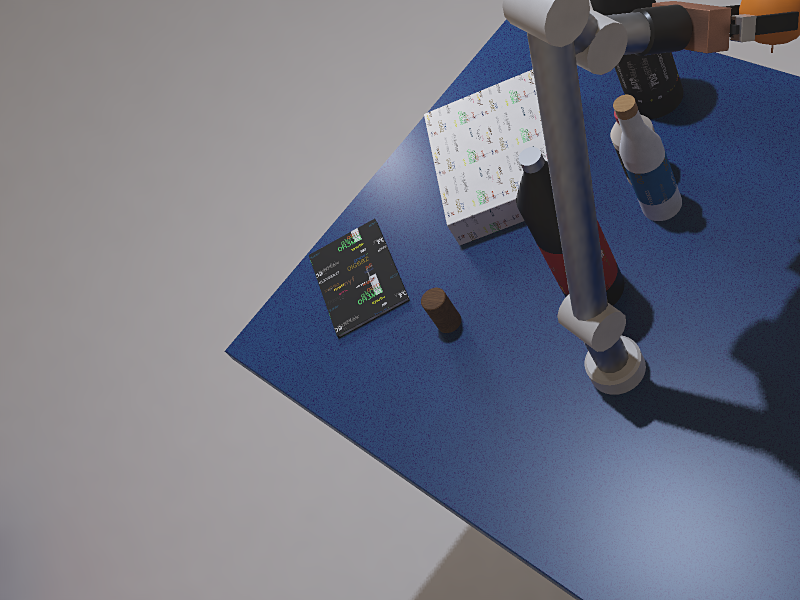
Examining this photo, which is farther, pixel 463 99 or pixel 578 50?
pixel 463 99

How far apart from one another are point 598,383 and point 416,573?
3.825 ft

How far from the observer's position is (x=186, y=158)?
147.14 inches

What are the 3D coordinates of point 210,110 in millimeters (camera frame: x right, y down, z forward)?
(-629, -629, 3825)

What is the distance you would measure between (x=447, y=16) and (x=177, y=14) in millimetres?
1154

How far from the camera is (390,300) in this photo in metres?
1.826

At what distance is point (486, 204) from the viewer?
1.790 metres

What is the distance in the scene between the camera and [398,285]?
72.28 inches

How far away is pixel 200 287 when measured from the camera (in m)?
3.382

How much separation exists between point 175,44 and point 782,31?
3098 mm

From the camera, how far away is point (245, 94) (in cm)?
379.6

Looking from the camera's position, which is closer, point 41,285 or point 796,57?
point 796,57

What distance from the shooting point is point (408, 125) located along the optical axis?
3.402 meters

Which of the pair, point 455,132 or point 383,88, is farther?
point 383,88

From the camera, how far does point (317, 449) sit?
2893 mm

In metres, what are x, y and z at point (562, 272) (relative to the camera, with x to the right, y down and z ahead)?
(0.225, -0.038, 1.595)

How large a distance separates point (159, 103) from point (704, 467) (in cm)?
290.8
